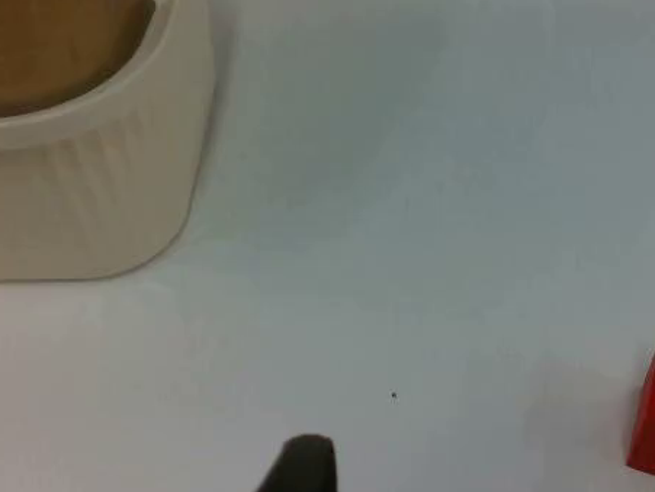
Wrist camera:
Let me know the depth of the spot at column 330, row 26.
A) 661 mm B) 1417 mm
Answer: A
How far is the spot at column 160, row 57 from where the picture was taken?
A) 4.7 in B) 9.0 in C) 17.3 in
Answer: C
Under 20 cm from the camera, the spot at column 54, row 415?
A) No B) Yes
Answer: A
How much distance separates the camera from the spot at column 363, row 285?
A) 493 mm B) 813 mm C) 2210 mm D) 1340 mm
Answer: A
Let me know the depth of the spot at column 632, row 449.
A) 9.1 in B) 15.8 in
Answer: B
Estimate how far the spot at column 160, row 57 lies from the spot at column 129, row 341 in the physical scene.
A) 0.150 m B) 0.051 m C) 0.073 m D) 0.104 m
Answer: A
